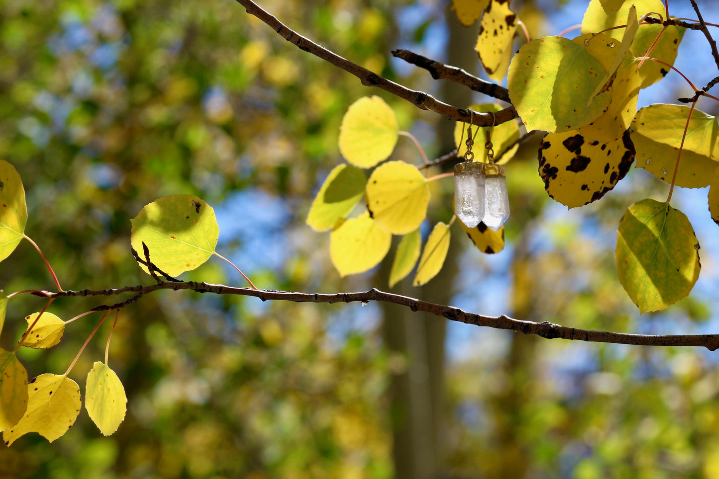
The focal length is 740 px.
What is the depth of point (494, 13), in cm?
34.5
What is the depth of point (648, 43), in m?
0.302
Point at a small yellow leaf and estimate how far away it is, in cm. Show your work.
Location: (397, 197)
Opposite edges: (392, 161), (403, 233)
Span in pixels = √((403 − 392)² + (233 − 161)²) = 73 px
True span ≈ 3.4 cm
Depth = focal length × true span ÷ span in pixels = 740 × 3.4 ÷ 73 = 34.5 cm
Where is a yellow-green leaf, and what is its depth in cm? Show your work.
Location: (657, 255)
Opposite edges: (649, 199), (661, 308)
Span in pixels = √((661 − 649)² + (308 − 199)²) = 110 px
True span ≈ 4.2 cm
Depth = focal length × true span ÷ span in pixels = 740 × 4.2 ÷ 110 = 28.3 cm
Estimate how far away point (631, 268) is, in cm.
28.2
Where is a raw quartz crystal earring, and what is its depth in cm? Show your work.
Location: (480, 188)
Opposite edges: (470, 111), (487, 227)
Span in pixels = √((487 − 470)² + (227 − 111)²) = 117 px
True span ≈ 5.1 cm
Depth = focal length × true span ÷ span in pixels = 740 × 5.1 ÷ 117 = 32.3 cm
